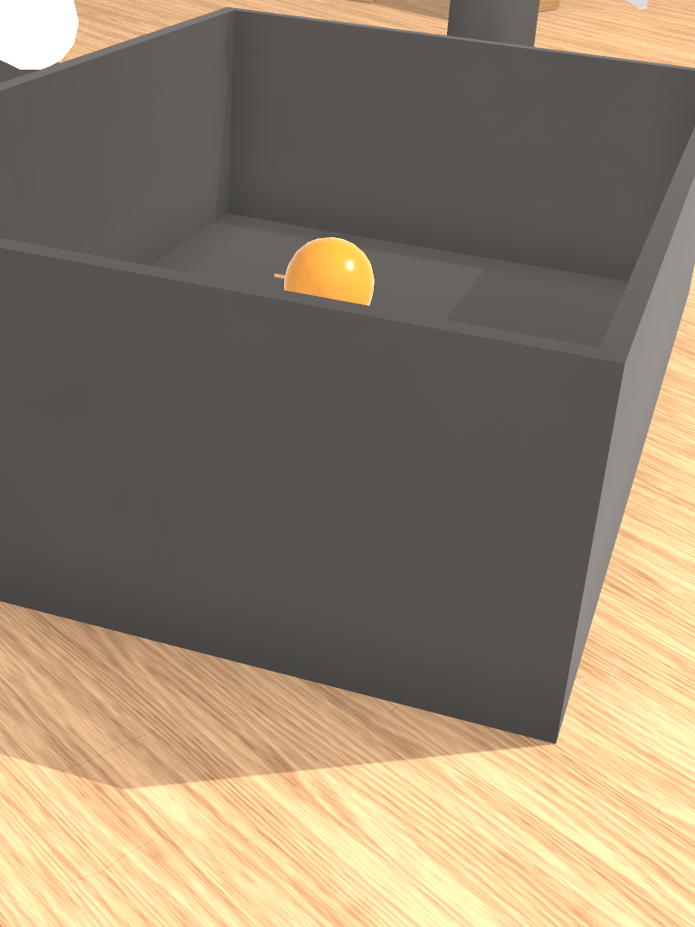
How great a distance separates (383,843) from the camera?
0.496m

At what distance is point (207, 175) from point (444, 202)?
0.633 ft

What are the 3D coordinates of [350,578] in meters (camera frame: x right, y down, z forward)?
(0.001, 0.047, 0.551)

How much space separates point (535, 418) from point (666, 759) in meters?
0.160

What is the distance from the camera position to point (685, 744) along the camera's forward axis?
560 mm

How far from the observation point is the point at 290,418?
20.78 inches

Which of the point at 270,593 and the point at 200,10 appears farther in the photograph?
the point at 200,10

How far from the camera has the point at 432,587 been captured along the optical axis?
1.773 ft

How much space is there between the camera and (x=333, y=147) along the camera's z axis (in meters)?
1.096

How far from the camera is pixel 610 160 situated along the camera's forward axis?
1.032 m

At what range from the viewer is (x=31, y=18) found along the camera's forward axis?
102.3cm

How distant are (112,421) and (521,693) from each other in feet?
0.660

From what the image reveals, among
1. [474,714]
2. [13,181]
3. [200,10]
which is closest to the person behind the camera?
[474,714]

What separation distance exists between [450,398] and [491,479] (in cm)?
3.5

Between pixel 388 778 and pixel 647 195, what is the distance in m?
0.641

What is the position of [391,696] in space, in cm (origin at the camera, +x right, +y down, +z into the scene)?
(1.9, 9.8, 57.0)

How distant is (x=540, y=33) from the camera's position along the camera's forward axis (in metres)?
2.104

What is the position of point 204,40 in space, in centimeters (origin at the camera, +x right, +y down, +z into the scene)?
(-10.9, -32.4, 103.2)

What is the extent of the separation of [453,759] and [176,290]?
216 mm

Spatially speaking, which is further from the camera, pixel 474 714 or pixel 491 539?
pixel 474 714

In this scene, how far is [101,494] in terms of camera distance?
0.572 meters

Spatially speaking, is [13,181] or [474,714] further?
[13,181]

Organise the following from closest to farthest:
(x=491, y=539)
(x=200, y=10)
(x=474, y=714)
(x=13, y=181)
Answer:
(x=491, y=539)
(x=474, y=714)
(x=13, y=181)
(x=200, y=10)
